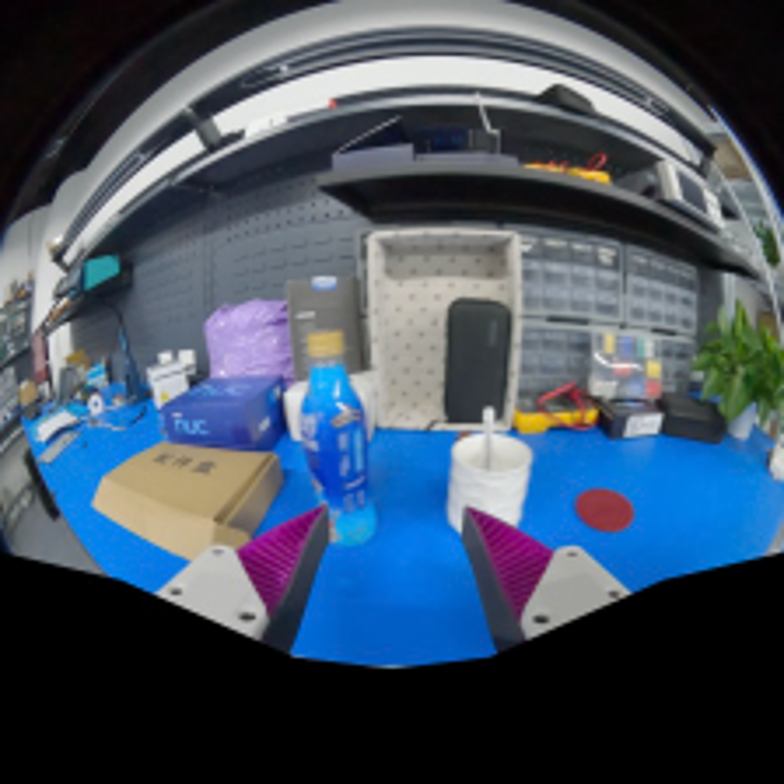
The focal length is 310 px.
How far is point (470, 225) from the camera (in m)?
0.646
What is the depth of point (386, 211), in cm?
67.0
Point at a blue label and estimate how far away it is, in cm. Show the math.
Location: (337, 453)
Edges: (306, 449), (365, 449)
Apparent size = 365 - 306 = 59 px
Actual size ≈ 5.2 cm
Depth = focal length × actual size / apparent size = 310 × 5.2 / 59 = 27.3 cm
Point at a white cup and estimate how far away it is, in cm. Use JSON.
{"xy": [491, 477], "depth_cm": 25.9}
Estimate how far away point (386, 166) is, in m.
0.376
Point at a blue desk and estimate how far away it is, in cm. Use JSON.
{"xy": [404, 589], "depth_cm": 23.6}
